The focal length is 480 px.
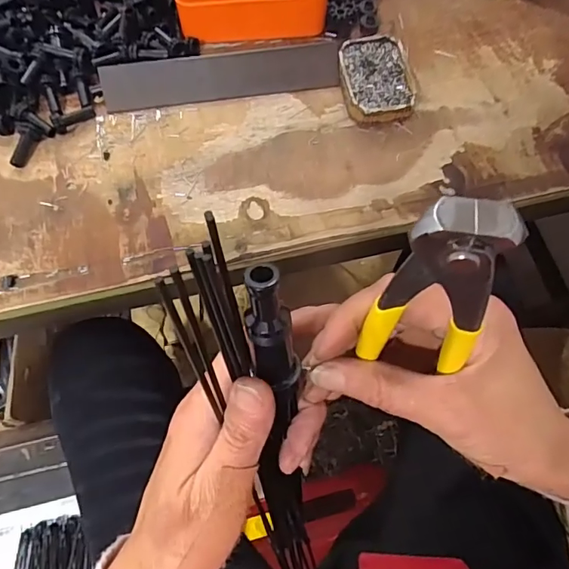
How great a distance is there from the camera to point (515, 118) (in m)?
0.44

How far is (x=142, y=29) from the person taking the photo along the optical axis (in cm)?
46.0

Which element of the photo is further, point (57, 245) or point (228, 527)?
point (57, 245)

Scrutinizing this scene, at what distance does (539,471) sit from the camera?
21.8 cm

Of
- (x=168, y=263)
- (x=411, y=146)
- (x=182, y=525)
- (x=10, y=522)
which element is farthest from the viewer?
(x=10, y=522)

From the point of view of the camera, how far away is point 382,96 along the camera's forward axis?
43.5cm

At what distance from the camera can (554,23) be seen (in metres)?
0.48

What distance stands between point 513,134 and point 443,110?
0.07 meters

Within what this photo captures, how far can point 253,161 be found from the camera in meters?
0.43

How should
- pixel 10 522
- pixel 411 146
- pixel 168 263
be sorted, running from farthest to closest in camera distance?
pixel 10 522
pixel 411 146
pixel 168 263

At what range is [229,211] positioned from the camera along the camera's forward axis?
1.331 ft

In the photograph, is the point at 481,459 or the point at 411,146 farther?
the point at 411,146

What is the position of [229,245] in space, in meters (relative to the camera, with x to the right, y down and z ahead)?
(-0.045, -0.032, 0.395)

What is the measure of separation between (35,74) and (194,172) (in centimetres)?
17.1

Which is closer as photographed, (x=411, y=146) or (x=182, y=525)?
(x=182, y=525)

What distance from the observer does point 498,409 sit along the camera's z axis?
8.24 inches

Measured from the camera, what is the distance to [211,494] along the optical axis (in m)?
0.20

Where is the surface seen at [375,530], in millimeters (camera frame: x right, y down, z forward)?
(88, 237, 464)

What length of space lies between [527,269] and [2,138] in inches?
36.51

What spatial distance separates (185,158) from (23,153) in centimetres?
14.1

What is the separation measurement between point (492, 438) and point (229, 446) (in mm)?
115

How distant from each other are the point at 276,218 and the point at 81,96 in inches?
8.60

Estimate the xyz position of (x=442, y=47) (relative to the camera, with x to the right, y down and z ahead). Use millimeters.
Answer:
(155, -233, 472)
